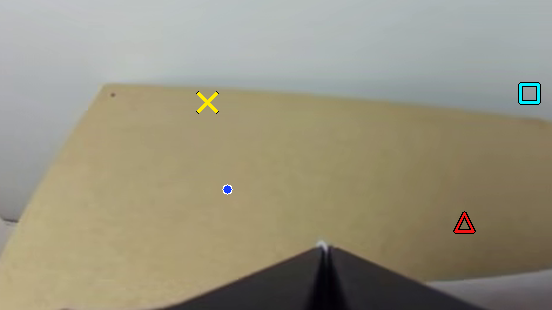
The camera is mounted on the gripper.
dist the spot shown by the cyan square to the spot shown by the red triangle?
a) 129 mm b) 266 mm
b
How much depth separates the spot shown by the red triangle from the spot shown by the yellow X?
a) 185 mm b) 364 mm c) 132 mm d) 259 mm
c
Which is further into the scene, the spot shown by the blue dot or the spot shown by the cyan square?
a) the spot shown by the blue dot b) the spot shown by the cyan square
b
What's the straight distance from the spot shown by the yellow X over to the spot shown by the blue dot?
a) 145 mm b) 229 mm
a
